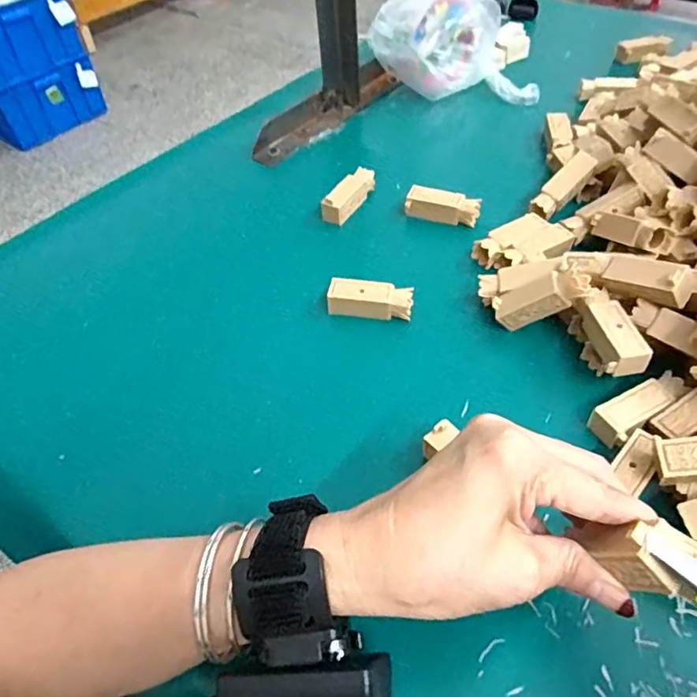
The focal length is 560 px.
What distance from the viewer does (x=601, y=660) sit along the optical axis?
262 mm

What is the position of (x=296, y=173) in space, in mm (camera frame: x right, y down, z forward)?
(-51, -172, 548)

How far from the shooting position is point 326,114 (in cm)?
60.0

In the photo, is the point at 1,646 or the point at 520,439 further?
the point at 1,646

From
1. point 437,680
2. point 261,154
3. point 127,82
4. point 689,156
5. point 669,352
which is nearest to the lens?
point 437,680

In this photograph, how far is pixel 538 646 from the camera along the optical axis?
0.876 ft

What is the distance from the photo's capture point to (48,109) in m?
2.00

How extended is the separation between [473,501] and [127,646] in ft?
0.51

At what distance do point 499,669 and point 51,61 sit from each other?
90.68 inches

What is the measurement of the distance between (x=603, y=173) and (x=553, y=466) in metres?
0.35

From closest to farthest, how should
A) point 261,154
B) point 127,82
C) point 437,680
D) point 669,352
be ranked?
1. point 437,680
2. point 669,352
3. point 261,154
4. point 127,82

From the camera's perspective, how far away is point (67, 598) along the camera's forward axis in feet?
0.79

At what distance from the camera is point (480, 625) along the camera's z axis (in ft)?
0.90

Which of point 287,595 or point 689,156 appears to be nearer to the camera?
point 287,595

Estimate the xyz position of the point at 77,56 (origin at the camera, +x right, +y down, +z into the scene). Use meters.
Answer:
(-0.968, -1.044, 1.992)

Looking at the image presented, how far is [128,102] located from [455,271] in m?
2.14

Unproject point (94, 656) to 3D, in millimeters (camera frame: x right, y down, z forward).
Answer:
(-105, 127, 230)

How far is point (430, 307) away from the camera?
1.365ft

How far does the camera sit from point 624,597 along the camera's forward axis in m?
0.22

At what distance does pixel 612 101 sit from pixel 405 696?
527 mm

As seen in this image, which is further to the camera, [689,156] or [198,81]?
[198,81]

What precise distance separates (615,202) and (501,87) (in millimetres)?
244

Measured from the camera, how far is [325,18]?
546 millimetres
